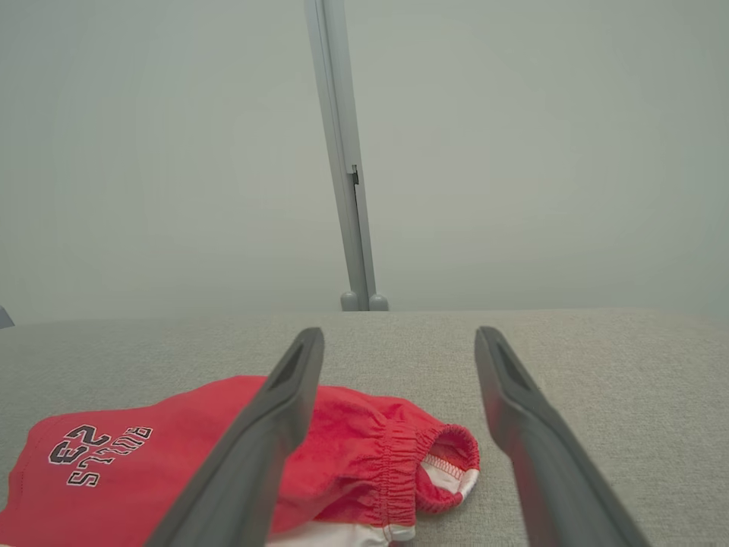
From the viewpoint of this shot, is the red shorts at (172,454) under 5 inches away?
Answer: no
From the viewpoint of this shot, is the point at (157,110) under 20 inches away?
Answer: no
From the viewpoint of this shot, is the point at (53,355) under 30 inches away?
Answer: yes
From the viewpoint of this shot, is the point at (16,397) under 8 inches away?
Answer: no
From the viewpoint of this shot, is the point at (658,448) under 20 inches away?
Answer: yes
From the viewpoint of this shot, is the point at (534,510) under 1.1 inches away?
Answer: no
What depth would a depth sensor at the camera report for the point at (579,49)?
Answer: 21.8 inches
